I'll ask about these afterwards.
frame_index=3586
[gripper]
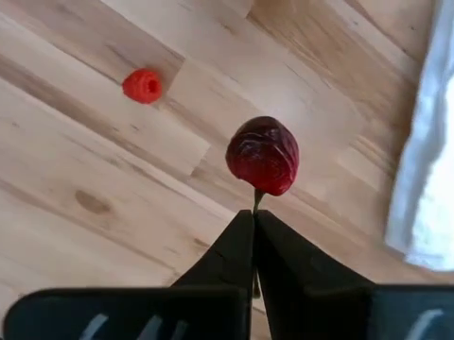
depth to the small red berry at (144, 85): 20.3 cm.
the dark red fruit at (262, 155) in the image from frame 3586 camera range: 10.4 cm.
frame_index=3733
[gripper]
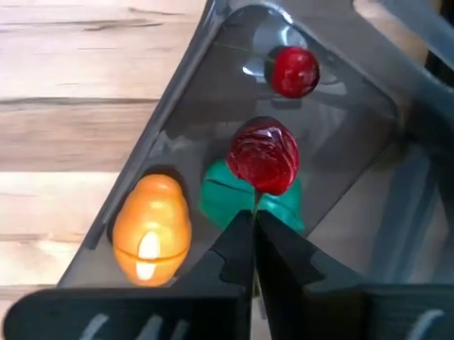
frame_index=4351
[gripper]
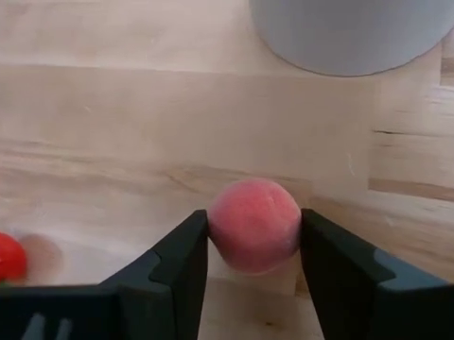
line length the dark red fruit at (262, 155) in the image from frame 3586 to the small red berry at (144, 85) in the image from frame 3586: 13.1 cm.
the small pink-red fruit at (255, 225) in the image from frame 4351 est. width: 3.0 cm.
